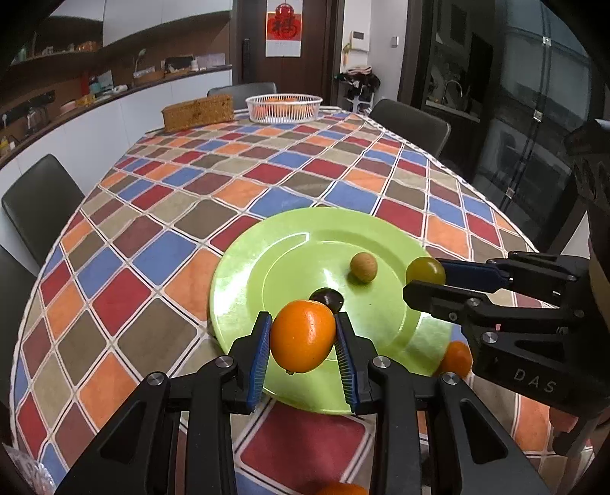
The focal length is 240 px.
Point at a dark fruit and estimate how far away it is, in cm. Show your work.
Pixel: (331, 298)
Edges: (315, 290), (342, 306)
Size in the image = sqrt((342 - 315)^2 + (306 - 290)^2) = 31 px
Physical size: about 2.4 cm
Depth = focal length * physical size / size in the image = 240 * 2.4 / 31 = 18.6 cm
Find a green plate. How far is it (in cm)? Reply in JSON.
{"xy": [295, 253], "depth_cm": 23.9}
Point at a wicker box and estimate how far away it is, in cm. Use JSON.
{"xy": [200, 112], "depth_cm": 62.8}
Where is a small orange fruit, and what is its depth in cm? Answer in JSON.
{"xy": [301, 339], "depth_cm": 9.6}
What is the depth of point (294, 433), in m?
0.128
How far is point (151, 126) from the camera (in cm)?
130.4
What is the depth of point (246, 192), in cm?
33.4
